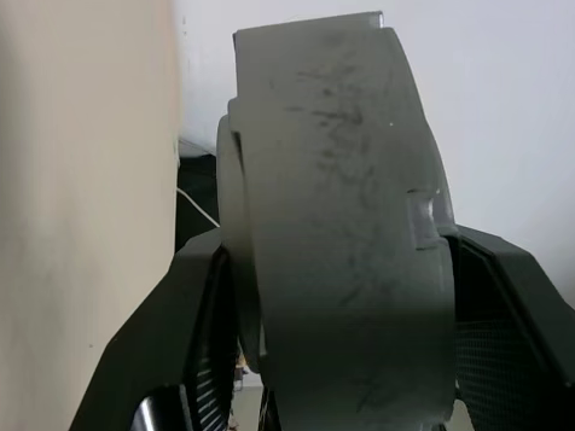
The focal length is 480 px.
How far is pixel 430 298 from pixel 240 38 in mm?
65

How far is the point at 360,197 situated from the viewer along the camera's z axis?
76 mm

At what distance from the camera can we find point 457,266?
3.17 inches

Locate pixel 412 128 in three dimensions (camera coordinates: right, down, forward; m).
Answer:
(0.022, -0.015, 0.082)

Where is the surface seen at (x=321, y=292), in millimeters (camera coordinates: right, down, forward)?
(5, 12, 73)

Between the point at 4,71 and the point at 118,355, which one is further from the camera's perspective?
the point at 4,71

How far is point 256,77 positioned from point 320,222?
0.111ft

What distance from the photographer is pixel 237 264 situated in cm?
8.5

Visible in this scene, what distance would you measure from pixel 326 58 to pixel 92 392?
0.228 ft

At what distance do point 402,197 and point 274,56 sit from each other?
40 millimetres

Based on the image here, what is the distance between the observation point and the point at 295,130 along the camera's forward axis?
82 millimetres

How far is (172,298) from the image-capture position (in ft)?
0.242

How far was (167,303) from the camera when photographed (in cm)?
7.3

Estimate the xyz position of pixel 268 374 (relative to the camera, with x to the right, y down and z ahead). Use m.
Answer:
(-0.003, 0.025, 0.076)

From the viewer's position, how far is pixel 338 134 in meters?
0.081

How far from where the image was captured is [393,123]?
82 mm

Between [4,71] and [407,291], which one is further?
[4,71]

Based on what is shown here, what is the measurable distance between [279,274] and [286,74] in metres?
0.040

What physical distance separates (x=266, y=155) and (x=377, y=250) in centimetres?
2.4

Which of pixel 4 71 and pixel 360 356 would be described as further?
pixel 4 71

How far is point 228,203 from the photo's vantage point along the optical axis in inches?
3.43
